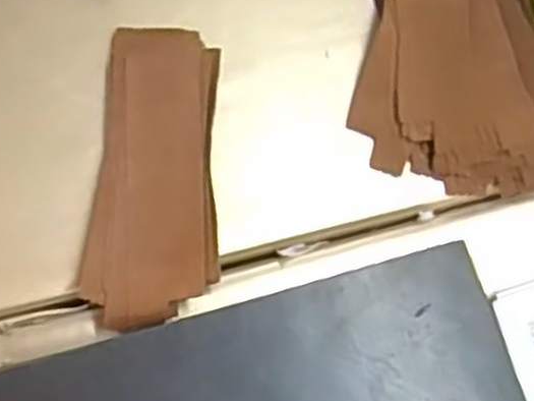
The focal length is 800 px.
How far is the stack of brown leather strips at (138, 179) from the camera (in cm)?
35.0
